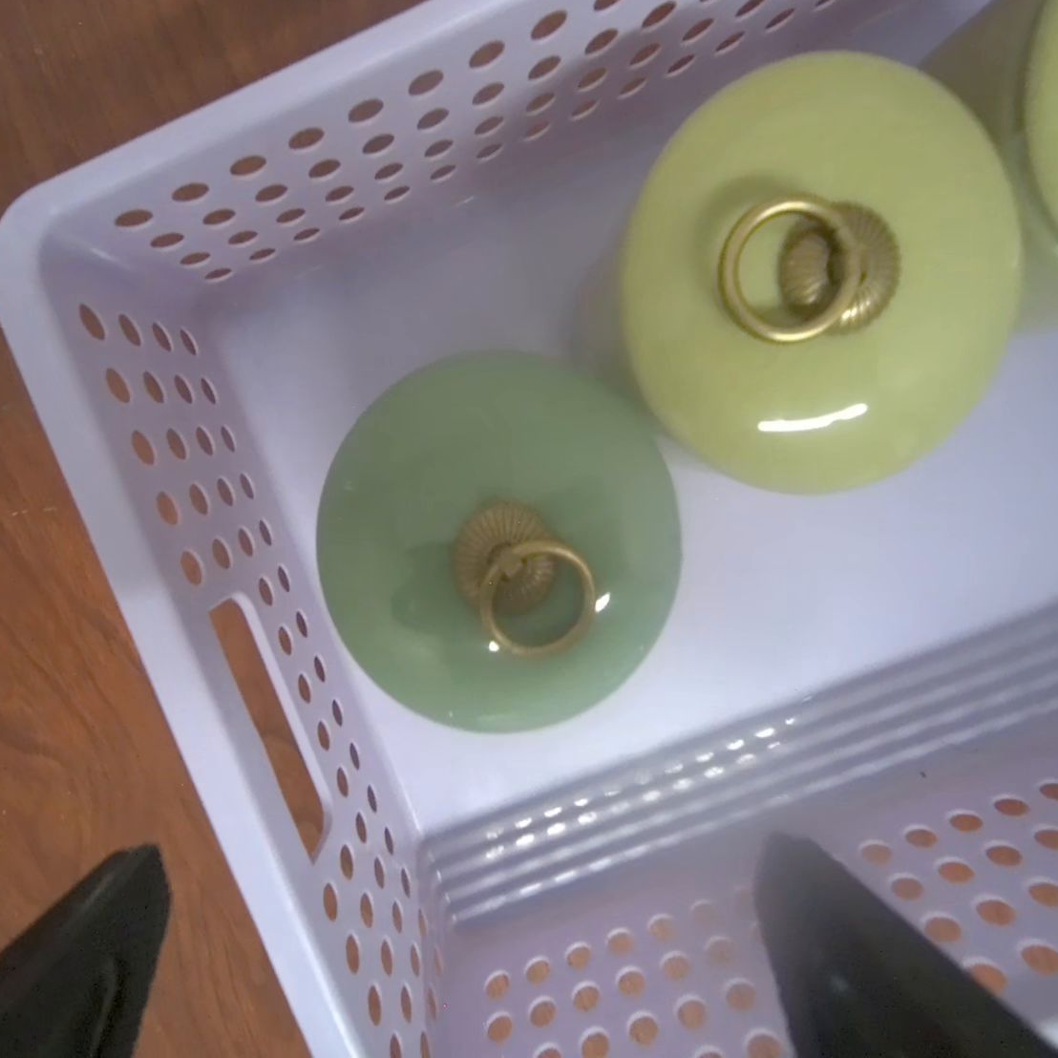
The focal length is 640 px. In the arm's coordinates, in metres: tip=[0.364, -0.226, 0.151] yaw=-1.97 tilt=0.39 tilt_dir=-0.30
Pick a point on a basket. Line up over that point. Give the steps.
Basket: at (1038, 669)
Going straight down, the gripper lands at: (479, 717)
Error right in the image ≈ 0.193 m
Error up in the image ≈ -0.018 m (measured parallel to the ground, though from here the point appears above the landing spot)
Image right, in the arm's axes = (cos(yaw), sin(yaw)) = (cos(-1.97), sin(-1.97)) = (-0.389, -0.921)
Image up, in the arm's axes = (-sin(yaw), cos(yaw)) = (0.921, -0.389)
Move = error right × image right + error up × image up = 0.193 × (-0.389, -0.921) + (-0.018) × (0.921, -0.389) = (-0.092, -0.171) m
Goal = tip + move = (0.364, -0.226) + (-0.092, -0.171) = (0.272, -0.397) m
Distance to move = √((-0.092)² + (-0.171)²) = 0.194 m
Lined up already (within 0.02 m)? 0.194 ≥ 0.02, so no
